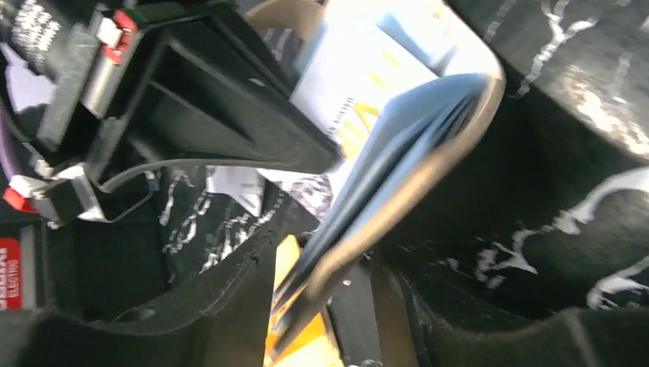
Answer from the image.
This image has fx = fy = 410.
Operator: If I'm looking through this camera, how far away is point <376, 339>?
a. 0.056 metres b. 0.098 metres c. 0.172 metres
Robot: c
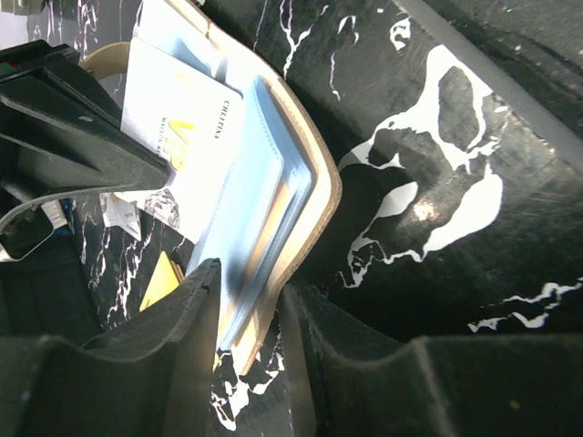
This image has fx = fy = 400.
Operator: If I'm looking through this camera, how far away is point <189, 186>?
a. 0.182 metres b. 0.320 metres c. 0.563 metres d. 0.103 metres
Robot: a
